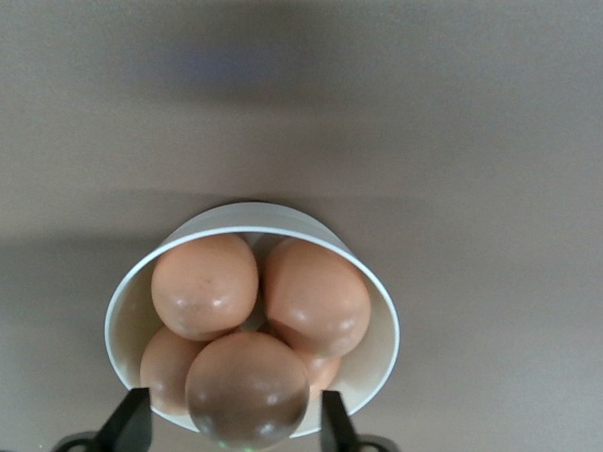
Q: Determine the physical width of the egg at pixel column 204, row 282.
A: 4.1 cm
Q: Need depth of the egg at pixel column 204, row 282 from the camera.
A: 14.8 cm
